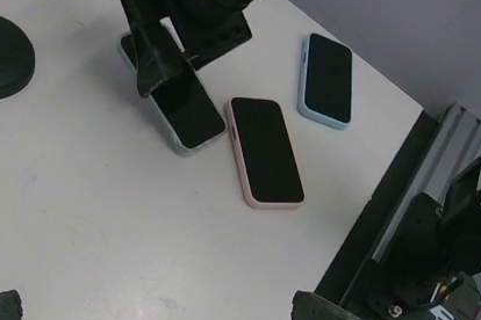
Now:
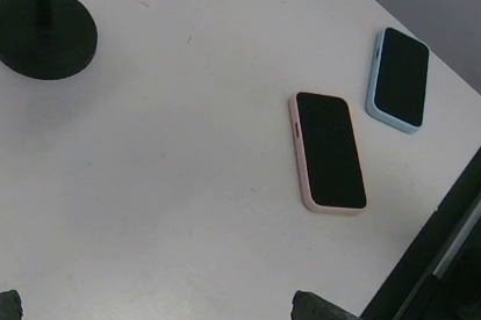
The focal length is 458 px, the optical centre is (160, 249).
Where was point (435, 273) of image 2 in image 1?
[373, 257]
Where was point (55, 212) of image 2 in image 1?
[3, 227]
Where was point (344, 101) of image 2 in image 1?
[276, 103]
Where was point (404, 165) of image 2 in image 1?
[338, 159]
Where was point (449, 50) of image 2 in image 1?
[370, 51]
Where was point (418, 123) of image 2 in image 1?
[347, 119]
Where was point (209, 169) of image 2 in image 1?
[153, 176]
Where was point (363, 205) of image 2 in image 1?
[301, 199]
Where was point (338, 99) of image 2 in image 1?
[271, 101]
